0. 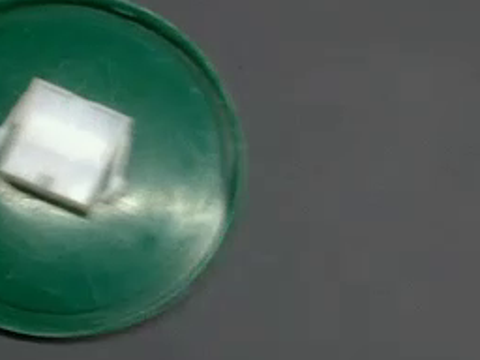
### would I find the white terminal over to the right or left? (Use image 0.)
Left.

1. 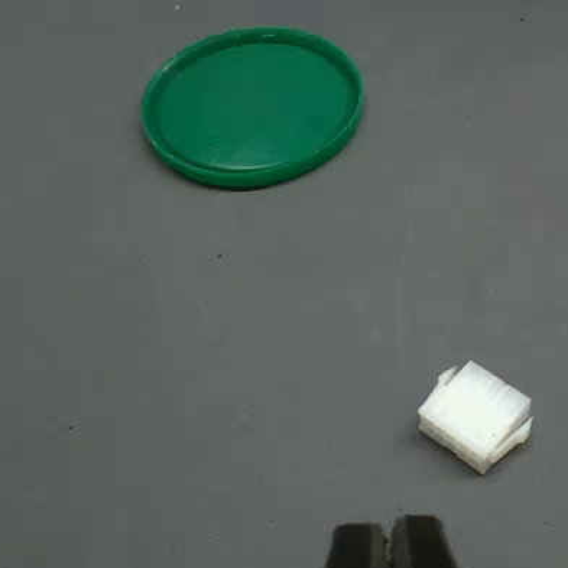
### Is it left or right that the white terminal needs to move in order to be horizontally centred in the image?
Left.

